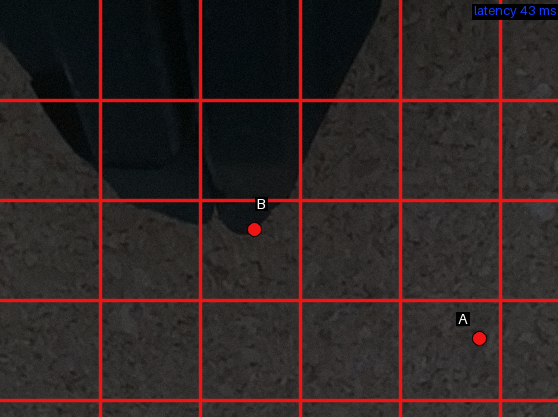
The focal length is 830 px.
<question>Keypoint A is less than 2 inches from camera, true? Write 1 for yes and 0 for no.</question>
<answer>0</answer>
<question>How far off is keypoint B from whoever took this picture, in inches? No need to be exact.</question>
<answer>4</answer>
